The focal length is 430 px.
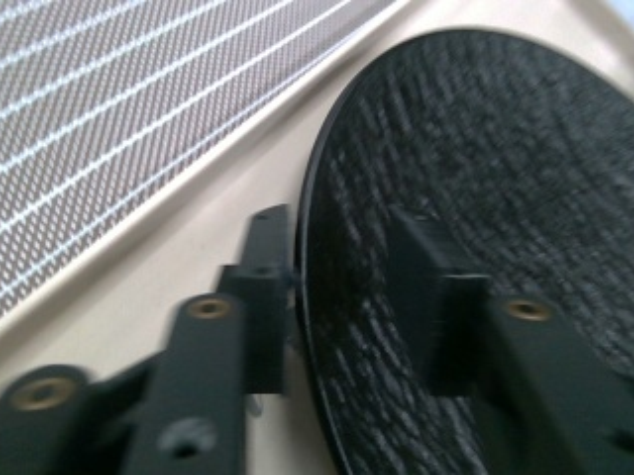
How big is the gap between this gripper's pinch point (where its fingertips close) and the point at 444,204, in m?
0.058

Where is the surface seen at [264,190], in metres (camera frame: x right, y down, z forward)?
(-0.016, -0.014, 0.131)

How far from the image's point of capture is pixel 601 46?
247 millimetres

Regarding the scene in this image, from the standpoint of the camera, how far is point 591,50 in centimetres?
24.2

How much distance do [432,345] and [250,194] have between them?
73 millimetres

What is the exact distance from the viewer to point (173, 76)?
0.443ft

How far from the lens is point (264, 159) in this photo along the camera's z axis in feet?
0.442

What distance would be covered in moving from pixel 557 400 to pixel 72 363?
0.096 metres

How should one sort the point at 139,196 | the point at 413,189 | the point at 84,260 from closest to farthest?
the point at 84,260
the point at 139,196
the point at 413,189

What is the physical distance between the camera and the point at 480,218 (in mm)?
159

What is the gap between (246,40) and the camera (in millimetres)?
152

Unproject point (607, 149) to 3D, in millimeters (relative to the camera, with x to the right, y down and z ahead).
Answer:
(125, -38, 191)

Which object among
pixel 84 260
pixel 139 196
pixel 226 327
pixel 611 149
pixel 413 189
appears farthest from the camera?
pixel 611 149

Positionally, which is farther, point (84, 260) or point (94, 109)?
point (94, 109)

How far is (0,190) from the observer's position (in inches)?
4.11

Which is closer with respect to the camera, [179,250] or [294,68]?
[179,250]

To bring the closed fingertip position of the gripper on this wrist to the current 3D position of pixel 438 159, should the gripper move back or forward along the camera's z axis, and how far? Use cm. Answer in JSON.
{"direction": "forward", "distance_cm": 4.4}

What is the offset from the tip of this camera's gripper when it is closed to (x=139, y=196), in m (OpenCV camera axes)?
(-0.054, -0.013, 0.006)

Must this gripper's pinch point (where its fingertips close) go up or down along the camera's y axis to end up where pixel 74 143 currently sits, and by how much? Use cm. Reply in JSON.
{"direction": "up", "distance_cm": 2.8}

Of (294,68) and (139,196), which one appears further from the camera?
(294,68)

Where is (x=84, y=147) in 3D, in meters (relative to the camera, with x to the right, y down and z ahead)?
(-0.065, -0.025, 0.116)

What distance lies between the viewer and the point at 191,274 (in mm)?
114

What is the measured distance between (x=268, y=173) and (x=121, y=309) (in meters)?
0.059

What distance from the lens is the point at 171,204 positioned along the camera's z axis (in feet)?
0.370

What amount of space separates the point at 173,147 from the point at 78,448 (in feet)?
0.309

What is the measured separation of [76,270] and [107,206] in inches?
0.97

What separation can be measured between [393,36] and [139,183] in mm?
121
